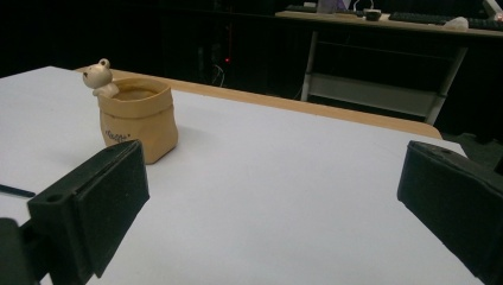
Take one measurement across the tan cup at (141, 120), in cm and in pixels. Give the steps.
Real size ≈ 7.6 cm
Endpoints: (100, 125), (174, 117)
Apparent size = √((174 - 100)² + (125 - 117)²) = 74 px
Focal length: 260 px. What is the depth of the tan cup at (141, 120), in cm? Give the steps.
Depth = focal length · real size / apparent size = 260 · 7.6 / 74 = 26.7 cm
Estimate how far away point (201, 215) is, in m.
0.228
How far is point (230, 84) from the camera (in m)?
1.994
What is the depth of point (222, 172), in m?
0.280
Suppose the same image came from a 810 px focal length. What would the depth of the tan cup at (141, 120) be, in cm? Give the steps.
Depth = focal length · real size / apparent size = 810 · 7.6 / 74 = 83.2 cm
